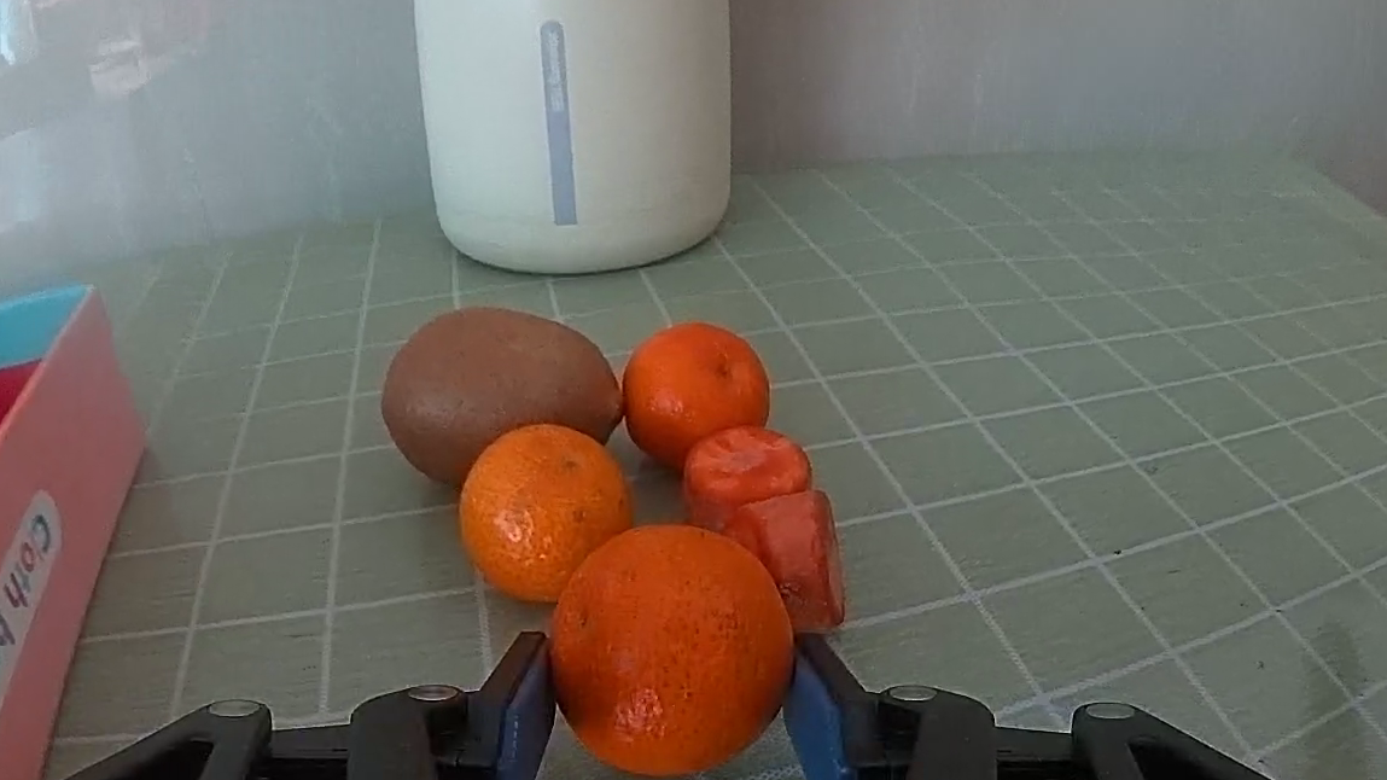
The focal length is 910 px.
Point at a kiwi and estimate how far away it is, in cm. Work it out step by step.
Location: (481, 373)
Edges: (384, 419), (602, 354)
Size in the image = √((602 − 384)² + (419 − 354)²) = 227 px
Physical size ≈ 5.7 cm
Distance from the camera = focal length × physical size ÷ size in the image = 910 × 5.7 ÷ 227 = 22.9 cm
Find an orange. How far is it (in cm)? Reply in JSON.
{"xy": [669, 629], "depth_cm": 12.2}
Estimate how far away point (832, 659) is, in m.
0.125
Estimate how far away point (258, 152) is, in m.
0.415
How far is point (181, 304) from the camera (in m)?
0.350
